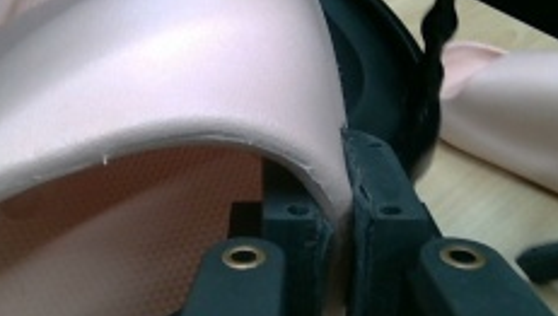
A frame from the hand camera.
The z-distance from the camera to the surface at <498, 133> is 0.357 meters.
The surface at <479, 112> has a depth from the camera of 0.359 meters.
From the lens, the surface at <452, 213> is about 0.343 meters away.
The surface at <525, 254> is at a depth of 0.303 meters.
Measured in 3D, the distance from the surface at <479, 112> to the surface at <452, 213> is 0.073 meters.
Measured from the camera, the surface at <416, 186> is 0.359 meters away.
